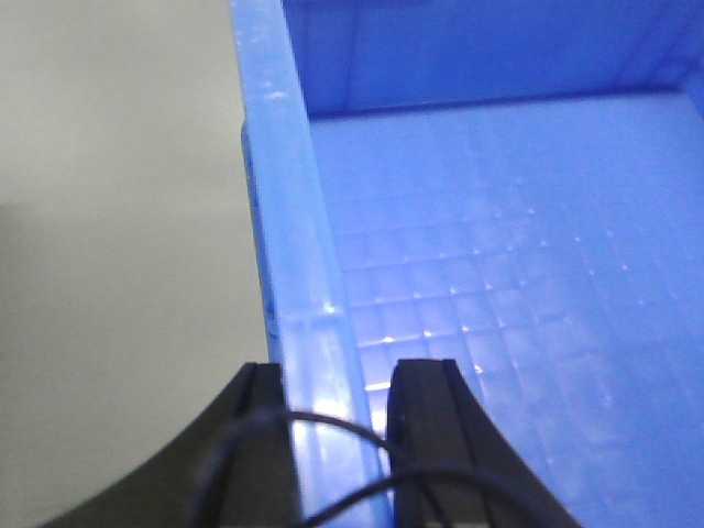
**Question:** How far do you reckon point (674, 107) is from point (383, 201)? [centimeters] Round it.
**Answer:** 23

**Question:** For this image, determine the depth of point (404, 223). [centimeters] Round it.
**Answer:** 32

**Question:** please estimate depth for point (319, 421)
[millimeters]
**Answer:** 128

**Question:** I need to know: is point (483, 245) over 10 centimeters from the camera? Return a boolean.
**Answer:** True

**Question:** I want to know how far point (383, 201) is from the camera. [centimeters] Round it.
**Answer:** 33

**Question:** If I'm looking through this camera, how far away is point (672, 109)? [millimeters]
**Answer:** 381

